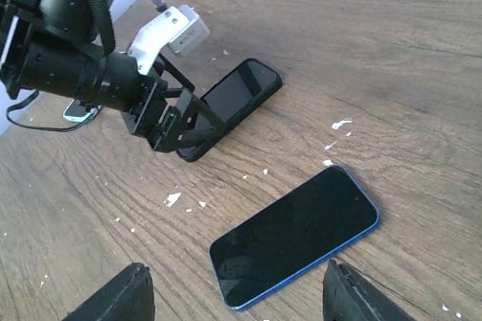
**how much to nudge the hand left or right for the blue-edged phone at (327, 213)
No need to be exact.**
8 centimetres right

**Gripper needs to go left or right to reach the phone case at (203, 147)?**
left

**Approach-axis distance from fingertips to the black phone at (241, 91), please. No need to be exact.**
37 centimetres

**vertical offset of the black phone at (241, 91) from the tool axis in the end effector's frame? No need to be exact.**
5 centimetres down

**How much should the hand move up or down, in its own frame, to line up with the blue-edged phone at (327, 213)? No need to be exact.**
11 centimetres down

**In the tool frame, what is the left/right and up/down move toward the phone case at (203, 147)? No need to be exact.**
4 centimetres left; 11 centimetres down

